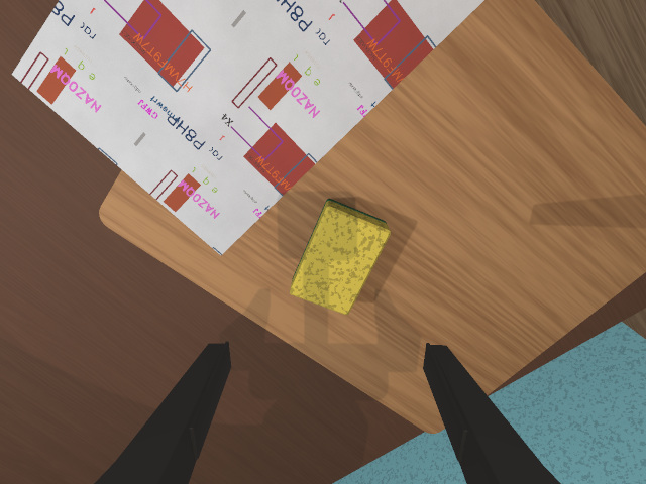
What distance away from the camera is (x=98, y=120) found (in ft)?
0.926

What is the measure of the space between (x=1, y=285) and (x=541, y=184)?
1.660 ft

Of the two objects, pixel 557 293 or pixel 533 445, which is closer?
pixel 557 293

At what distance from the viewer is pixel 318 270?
0.299 metres

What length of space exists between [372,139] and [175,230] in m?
0.191

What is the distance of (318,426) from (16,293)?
34.1 centimetres

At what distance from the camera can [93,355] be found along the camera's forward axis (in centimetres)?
37.0

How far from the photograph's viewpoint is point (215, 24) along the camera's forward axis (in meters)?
0.256

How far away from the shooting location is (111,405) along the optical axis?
39.6 centimetres

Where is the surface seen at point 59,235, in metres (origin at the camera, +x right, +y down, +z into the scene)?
(-0.240, -0.006, 0.320)

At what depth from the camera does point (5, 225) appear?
1.041 feet

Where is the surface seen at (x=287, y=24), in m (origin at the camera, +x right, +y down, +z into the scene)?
(-0.026, -0.158, 0.256)

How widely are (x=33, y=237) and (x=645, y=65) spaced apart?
1514 millimetres

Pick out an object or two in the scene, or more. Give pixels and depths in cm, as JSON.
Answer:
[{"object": "sponge", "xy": [339, 256], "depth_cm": 29.4}]

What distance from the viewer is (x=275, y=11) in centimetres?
25.3

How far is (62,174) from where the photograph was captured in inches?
11.79

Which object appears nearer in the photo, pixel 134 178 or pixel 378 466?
pixel 134 178

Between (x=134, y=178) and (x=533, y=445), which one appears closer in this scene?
(x=134, y=178)
